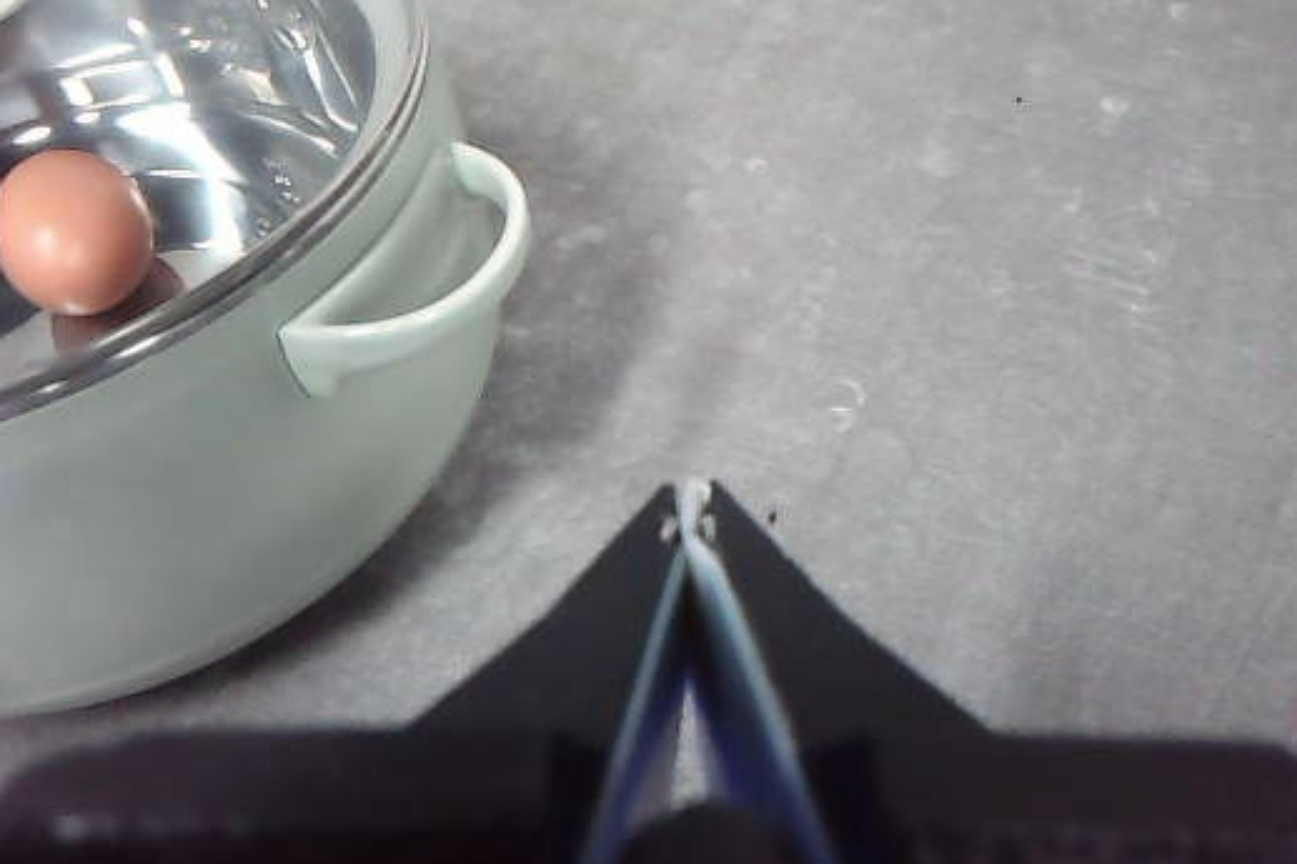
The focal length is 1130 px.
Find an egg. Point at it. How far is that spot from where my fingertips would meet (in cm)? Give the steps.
Where the fingertips would meet: at (689, 512), depth: about 13.4 cm
Egg: at (73, 224), depth: about 32.4 cm
Ahead = object depth - fingertip depth = 32.4 - 13.4 = 19.0 cm
Right of the fingertips: about -17.6 cm
Down from the fingertips: about -4.6 cm
Distance = sqrt(ahead^2 + right^2 + down^2) = sqrt(19.0^2 + (-17.6)^2 + (-4.6)^2) = 26.3 cm
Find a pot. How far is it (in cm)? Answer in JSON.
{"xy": [116, 492], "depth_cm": 24.3}
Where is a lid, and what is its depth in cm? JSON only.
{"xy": [216, 33], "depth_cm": 37.2}
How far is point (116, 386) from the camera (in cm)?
22.9
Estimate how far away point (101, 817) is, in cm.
5.2
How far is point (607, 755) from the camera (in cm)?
7.6
